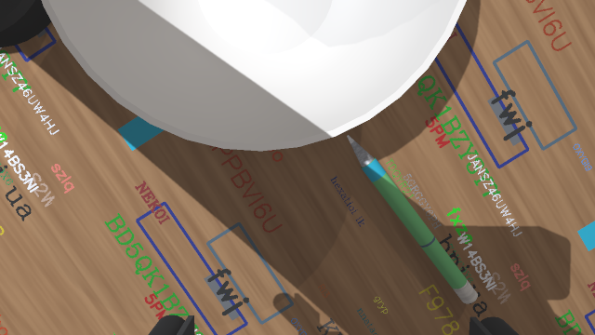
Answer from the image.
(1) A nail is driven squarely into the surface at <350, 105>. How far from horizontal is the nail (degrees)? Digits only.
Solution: 28
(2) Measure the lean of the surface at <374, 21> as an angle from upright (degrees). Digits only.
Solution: 46
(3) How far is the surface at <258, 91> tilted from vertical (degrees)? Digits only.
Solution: 49
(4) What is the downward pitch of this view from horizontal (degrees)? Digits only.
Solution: 85
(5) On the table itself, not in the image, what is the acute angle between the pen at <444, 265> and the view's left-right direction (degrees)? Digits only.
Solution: 52
